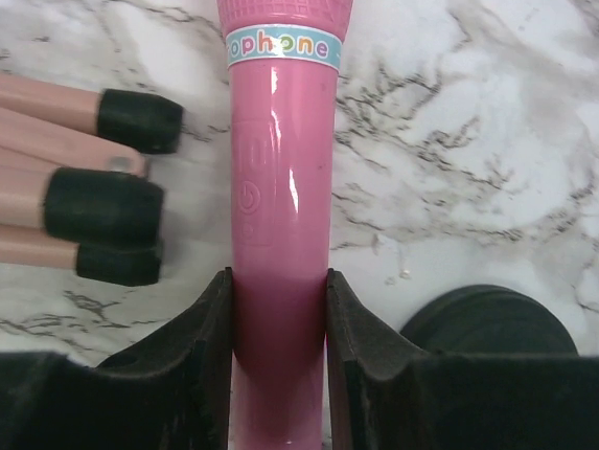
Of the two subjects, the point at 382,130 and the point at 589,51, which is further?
the point at 589,51

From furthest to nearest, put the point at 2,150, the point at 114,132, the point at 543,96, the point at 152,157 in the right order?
the point at 543,96 → the point at 152,157 → the point at 114,132 → the point at 2,150

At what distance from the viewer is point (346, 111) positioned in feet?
0.559

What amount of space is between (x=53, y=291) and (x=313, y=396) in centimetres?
9.7

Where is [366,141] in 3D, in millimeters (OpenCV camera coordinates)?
(28, -35, 173)

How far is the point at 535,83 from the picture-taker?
0.198 m

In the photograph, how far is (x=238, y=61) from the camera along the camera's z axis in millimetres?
121

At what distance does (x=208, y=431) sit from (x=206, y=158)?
10.4 cm

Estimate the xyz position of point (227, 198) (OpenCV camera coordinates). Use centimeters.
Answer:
(-2.8, -1.0, 15.8)

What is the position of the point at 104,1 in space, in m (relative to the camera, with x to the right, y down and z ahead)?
(-0.068, -0.078, 0.143)

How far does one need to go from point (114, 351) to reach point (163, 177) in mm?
66

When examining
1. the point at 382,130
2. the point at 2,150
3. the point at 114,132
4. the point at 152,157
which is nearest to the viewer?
the point at 2,150

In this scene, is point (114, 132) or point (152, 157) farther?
point (152, 157)

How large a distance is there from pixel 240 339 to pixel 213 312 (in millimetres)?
11

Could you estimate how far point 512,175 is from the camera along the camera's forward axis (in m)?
0.196

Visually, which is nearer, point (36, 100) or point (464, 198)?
point (36, 100)

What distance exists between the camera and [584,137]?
0.208 metres

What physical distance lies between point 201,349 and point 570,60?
0.225m

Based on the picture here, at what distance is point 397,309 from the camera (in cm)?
18.2

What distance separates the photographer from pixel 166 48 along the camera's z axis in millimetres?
149

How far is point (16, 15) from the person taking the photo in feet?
0.444

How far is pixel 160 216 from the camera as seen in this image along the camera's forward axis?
10.2cm

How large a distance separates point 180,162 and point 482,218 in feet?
0.453
